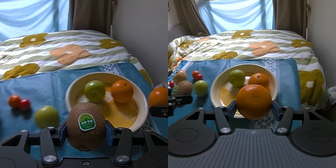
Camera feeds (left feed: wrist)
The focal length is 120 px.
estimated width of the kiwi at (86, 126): 4 cm.
